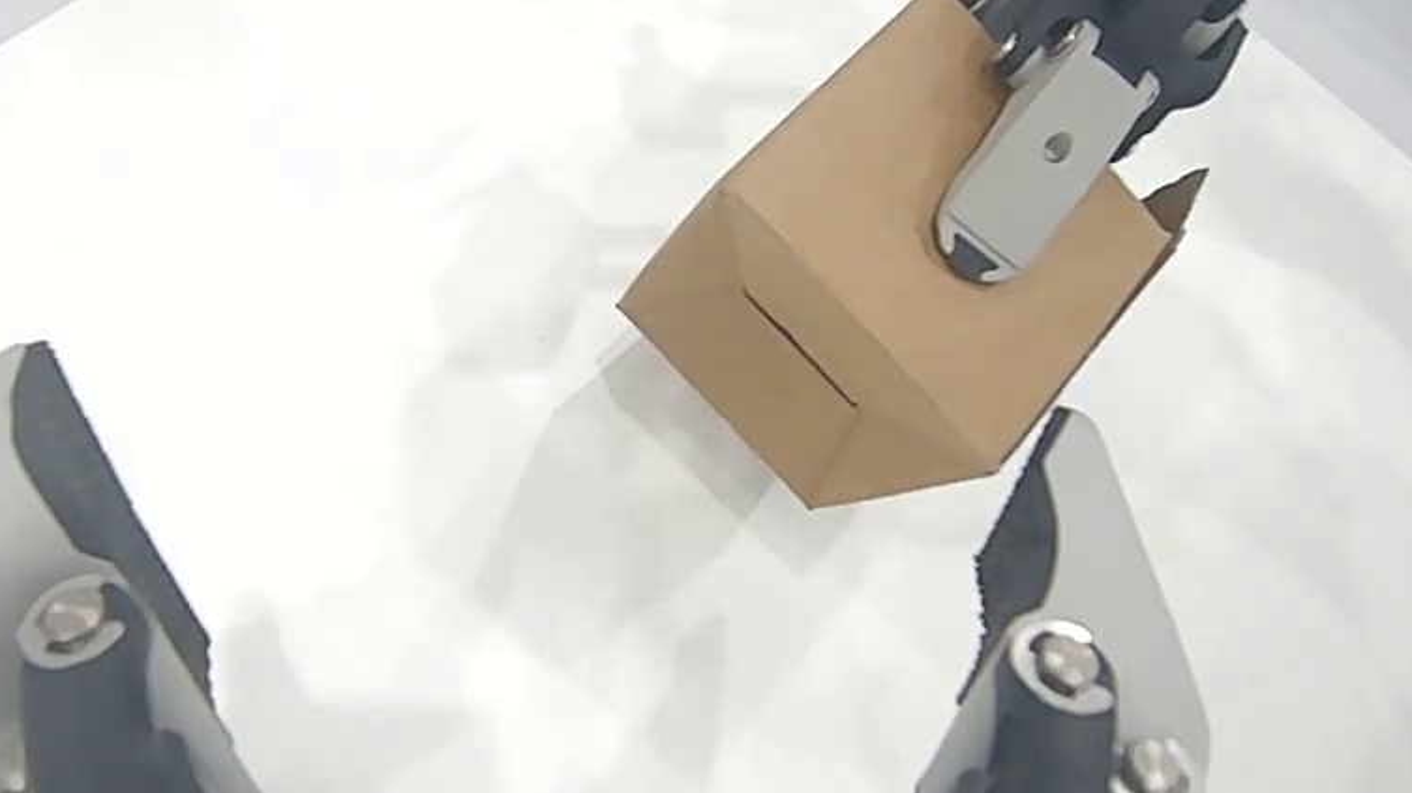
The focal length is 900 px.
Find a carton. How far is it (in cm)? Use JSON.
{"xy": [833, 323], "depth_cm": 19.3}
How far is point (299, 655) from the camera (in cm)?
22.3
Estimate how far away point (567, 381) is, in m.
0.279
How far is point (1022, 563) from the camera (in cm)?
10.1
